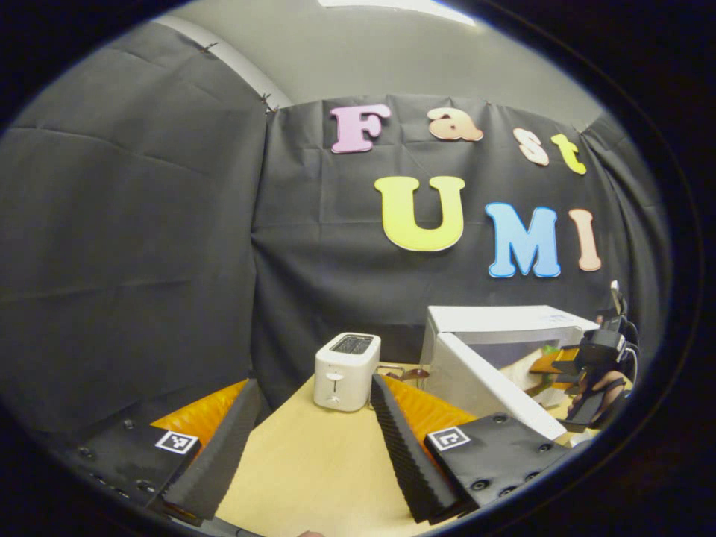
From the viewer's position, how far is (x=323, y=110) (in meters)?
0.985

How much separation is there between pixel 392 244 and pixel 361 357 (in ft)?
1.607

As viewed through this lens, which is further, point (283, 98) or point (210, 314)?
point (283, 98)

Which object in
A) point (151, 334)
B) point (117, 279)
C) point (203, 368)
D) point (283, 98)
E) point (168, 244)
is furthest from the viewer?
point (283, 98)

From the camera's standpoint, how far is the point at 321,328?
0.889 meters

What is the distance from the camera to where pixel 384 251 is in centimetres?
85.6

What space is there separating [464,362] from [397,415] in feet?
0.871

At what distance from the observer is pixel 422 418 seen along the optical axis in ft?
0.296

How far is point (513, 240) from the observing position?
0.790 metres

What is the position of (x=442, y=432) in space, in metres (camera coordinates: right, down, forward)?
(0.040, 0.074, 0.071)

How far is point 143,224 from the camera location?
16.43 inches

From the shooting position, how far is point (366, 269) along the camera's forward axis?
2.832ft

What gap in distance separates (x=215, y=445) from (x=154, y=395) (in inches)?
26.58

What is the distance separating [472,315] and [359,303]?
42.1cm

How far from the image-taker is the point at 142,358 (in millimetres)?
381

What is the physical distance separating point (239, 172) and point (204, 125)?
27.2 centimetres

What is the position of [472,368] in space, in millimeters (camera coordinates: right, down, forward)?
(166, 152, 277)

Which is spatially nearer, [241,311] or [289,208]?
[241,311]

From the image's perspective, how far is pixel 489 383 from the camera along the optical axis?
0.741ft

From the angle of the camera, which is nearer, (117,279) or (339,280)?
(117,279)

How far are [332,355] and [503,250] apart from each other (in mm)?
749

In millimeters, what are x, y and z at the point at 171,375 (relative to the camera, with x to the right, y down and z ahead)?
(-511, 354, 458)

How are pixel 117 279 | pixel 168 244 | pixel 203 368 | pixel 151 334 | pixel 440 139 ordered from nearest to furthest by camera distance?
1. pixel 117 279
2. pixel 151 334
3. pixel 168 244
4. pixel 203 368
5. pixel 440 139
